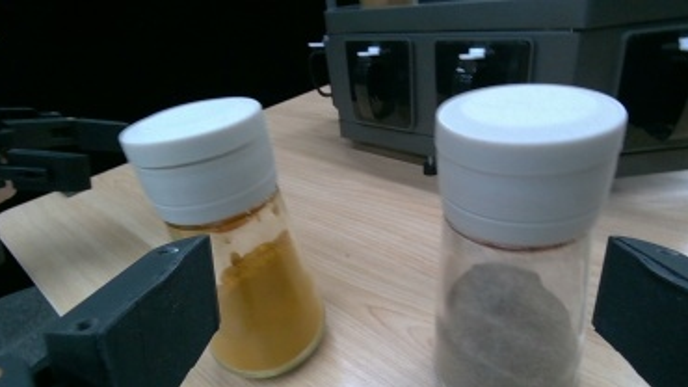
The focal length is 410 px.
The scene depth at the jar at (198, 151) is 15.7 cm.
Straight-line distance, the jar at (198, 151) to the white spouted lid at (529, 136): 12.0 cm.
Edge to edge, the white spouted lid at (529, 136) spans 5.5 cm.
Along the camera's viewing axis, the white spouted lid at (529, 136) is 11.9 cm out.
